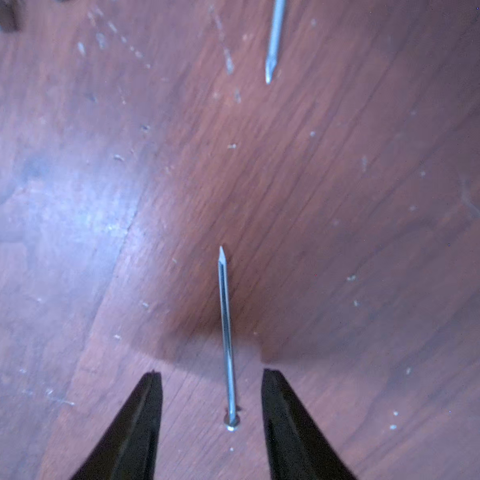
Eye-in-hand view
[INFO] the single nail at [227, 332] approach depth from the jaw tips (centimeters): 1.1
